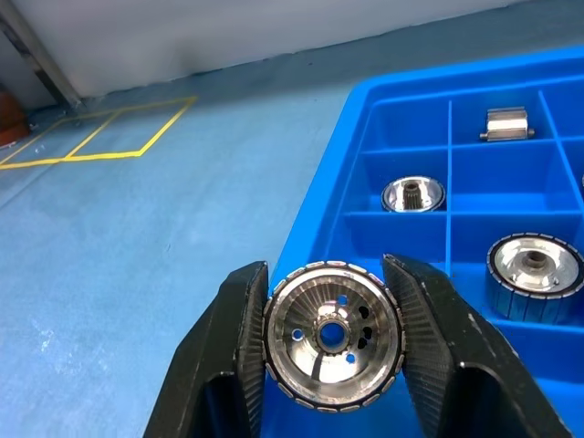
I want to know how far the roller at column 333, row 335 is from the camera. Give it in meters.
It's about 0.094m away.

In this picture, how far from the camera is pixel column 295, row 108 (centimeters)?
The depth is 42.4cm.

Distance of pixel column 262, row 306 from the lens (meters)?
Pixel column 262, row 306 sits about 0.096m away.

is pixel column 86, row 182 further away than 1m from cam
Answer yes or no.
no

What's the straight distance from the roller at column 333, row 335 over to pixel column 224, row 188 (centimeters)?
That's roughly 25.7cm.

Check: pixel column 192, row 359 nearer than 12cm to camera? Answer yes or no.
yes

